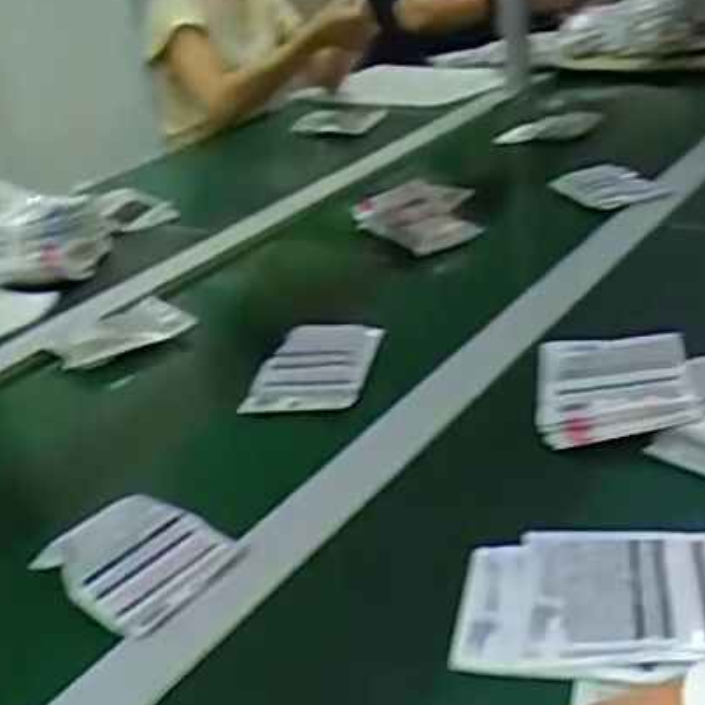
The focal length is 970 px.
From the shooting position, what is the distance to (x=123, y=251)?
4.197 ft

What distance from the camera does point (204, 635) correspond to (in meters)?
0.581

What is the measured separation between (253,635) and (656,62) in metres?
1.601

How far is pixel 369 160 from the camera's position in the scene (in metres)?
1.631

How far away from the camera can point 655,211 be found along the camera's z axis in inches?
44.10

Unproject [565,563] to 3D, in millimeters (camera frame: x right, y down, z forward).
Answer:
(125, 125, 575)

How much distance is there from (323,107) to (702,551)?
1364 millimetres

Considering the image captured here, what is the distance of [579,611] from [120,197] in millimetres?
989

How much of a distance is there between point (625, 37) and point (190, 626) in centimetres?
172.8

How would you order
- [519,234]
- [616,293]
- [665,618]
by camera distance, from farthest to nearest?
[519,234] → [616,293] → [665,618]

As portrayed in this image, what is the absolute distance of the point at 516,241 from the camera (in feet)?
3.954

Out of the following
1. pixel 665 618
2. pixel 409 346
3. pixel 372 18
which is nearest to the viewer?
pixel 665 618

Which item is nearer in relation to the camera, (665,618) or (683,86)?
(665,618)

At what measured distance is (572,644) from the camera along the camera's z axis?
0.521m

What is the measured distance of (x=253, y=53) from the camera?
177.2 centimetres

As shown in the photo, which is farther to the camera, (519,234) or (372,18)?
(372,18)

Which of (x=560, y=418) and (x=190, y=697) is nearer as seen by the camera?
(x=190, y=697)

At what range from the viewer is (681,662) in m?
0.495

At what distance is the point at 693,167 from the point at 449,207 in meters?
0.320

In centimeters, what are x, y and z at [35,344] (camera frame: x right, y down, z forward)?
(-31.7, -0.8, 96.1)

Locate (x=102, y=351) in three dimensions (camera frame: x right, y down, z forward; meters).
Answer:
(-0.245, -0.001, 0.943)

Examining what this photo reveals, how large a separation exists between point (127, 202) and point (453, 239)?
0.484 meters

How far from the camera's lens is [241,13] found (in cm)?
165.0
